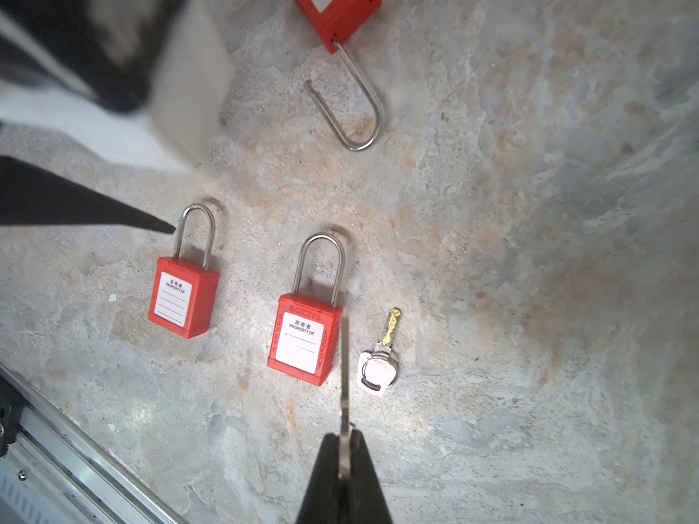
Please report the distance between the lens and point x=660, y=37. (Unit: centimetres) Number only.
15.2
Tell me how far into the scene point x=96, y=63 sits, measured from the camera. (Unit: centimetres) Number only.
4.4
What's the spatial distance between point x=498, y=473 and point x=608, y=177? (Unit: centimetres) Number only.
16.3
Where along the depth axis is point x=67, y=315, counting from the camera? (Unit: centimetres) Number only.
25.5
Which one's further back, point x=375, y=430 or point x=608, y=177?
point x=375, y=430
